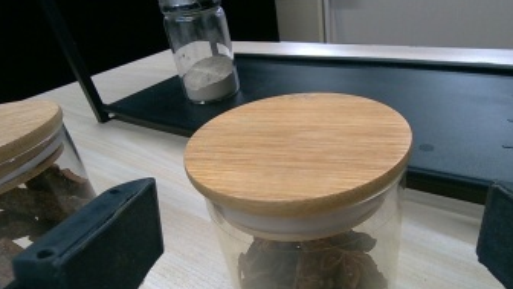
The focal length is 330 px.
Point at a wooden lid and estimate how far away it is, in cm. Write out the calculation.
Pixel: (300, 155)
Opposite edges: (185, 155), (408, 155)
Size in the image = 408 - 185 = 223 px
Physical size ≈ 6.2 cm
Distance from the camera = focal length · physical size / size in the image = 330 · 6.2 / 223 = 9.2 cm
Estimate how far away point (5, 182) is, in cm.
11.8
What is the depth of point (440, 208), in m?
0.186
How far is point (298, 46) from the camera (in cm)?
53.9
